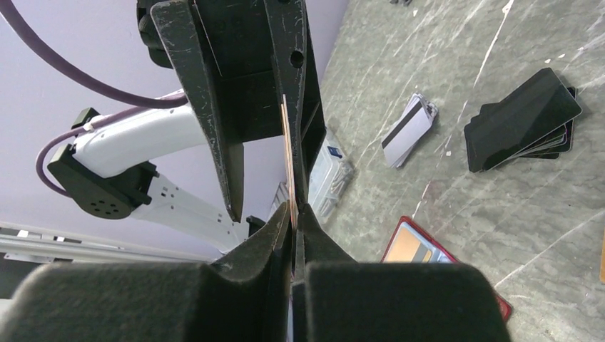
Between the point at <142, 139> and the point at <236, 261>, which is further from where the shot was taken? The point at <142, 139>
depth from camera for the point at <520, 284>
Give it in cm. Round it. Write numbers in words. Twenty-five centimetres
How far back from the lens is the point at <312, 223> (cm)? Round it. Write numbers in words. Eleven centimetres
